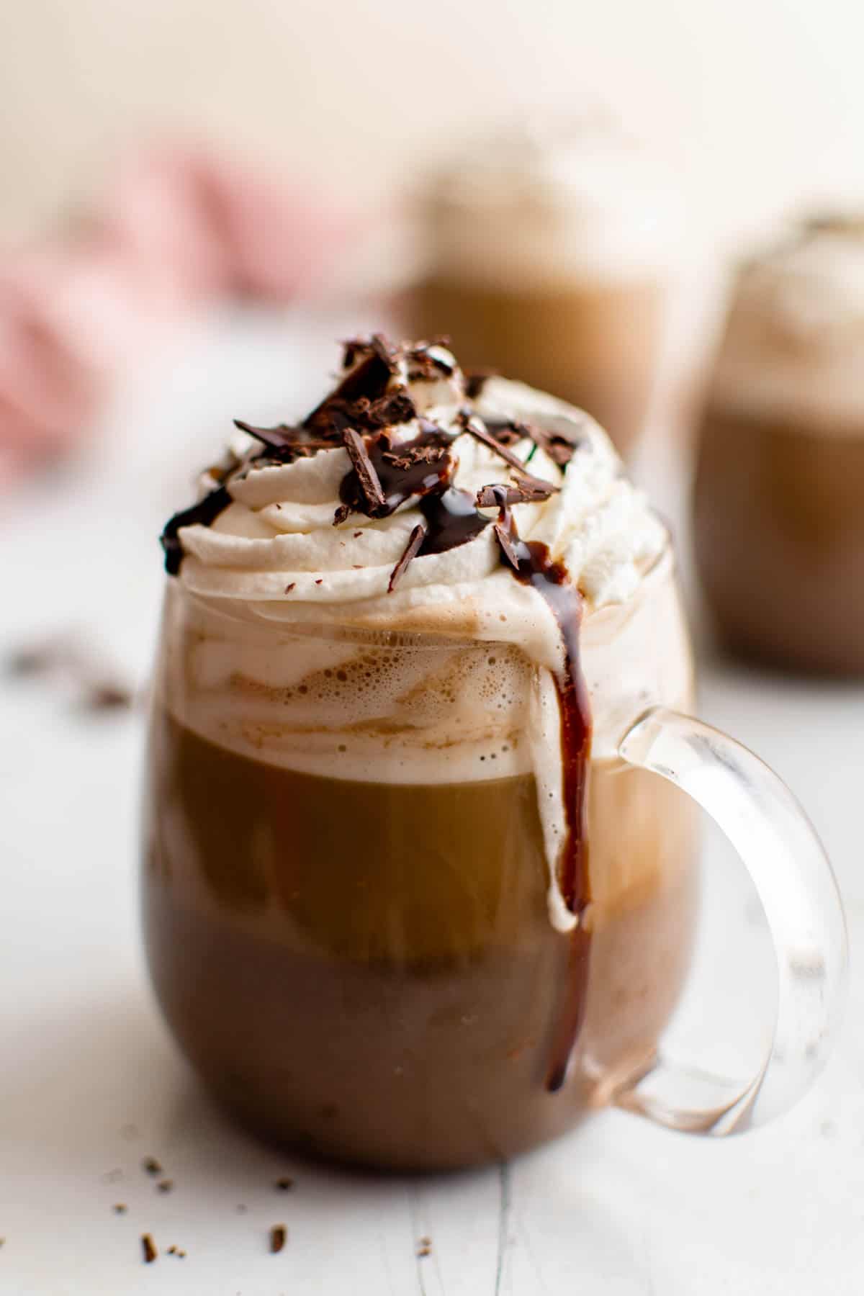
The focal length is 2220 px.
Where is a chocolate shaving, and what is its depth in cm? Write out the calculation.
Pixel: (491, 441)
Opposite edges: (460, 412), (536, 479)
Size in the image = √((536 − 460)² + (479 − 412)²) = 101 px
Actual size ≈ 1.7 cm
Depth = focal length × actual size / size in the image = 2220 × 1.7 / 101 = 37.4 cm
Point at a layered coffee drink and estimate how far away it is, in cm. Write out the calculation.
Pixel: (416, 771)
Opposite edges: (410, 1166), (423, 343)
Size in the image = √((423 − 410)² + (1166 − 343)²) = 823 px
Actual size ≈ 13.2 cm
Depth = focal length × actual size / size in the image = 2220 × 13.2 / 823 = 35.6 cm
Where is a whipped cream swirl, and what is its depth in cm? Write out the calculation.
Pixel: (428, 529)
Opposite edges: (231, 456), (630, 596)
Size in the image = √((630 − 231)² + (596 − 456)²) = 423 px
Actual size ≈ 6.8 cm
Depth = focal length × actual size / size in the image = 2220 × 6.8 / 423 = 35.7 cm
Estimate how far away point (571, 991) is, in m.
0.360
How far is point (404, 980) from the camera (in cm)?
35.4
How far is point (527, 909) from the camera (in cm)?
35.3
